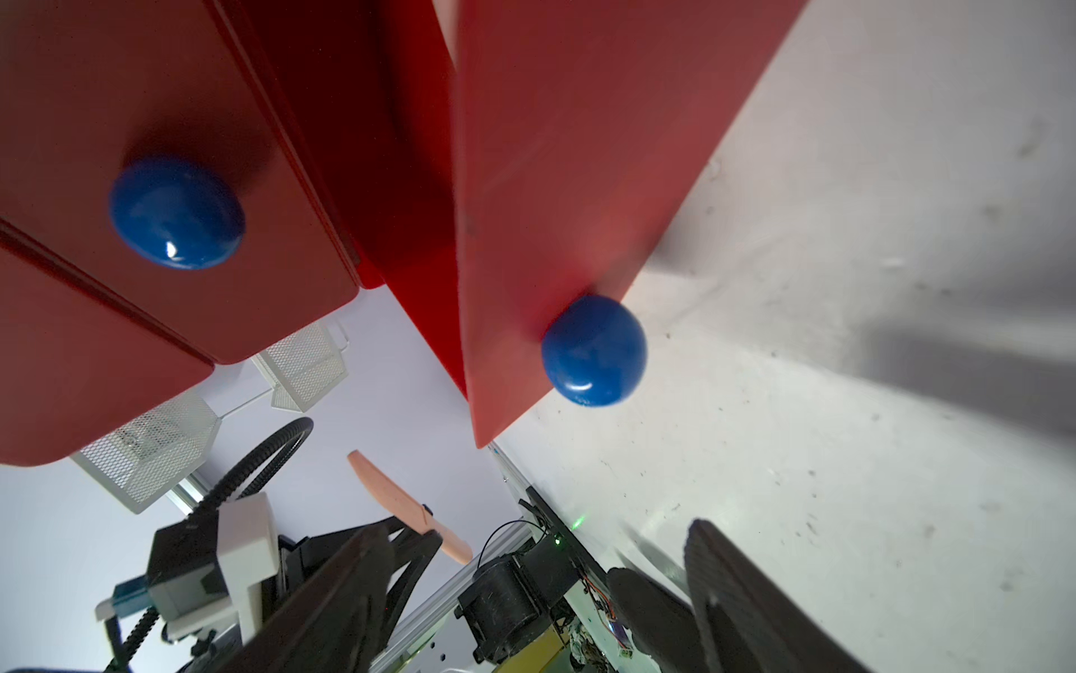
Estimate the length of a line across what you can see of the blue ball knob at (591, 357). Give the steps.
Physical size ≈ 2.8 cm
Edge pixels: (558, 391), (633, 316)
Apparent size = sqrt((633 - 558)^2 + (391 - 316)^2) = 106 px
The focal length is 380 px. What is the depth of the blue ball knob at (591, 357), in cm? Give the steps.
Distance from the camera = focal length * physical size / apparent size = 380 * 2.8 / 106 = 10.0 cm
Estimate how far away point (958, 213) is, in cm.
6.1
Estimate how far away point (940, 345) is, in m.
0.07
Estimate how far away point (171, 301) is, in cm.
14.5
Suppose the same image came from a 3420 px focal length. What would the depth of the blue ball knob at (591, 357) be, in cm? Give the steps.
Distance from the camera = focal length * physical size / apparent size = 3420 * 2.8 / 106 = 90.3 cm
